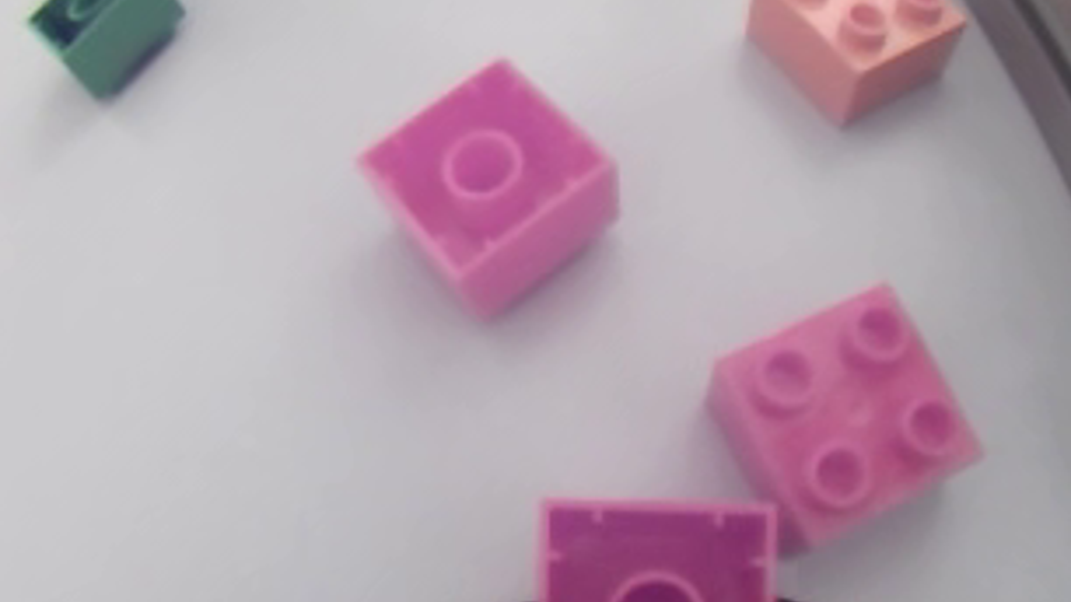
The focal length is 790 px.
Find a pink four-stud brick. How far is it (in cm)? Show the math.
Pixel: (831, 397)
Endpoints: (795, 326), (888, 510)
Apparent size = √((888 − 795)² + (510 − 326)²) = 206 px
Actual size ≈ 3.1 cm
Distance from the camera = focal length × actual size ÷ apparent size = 790 × 3.1 ÷ 206 = 11.9 cm
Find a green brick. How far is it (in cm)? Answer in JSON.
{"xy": [106, 19], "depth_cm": 13.6}
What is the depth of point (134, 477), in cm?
13.0
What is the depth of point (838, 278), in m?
0.142
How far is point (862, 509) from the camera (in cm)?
11.1
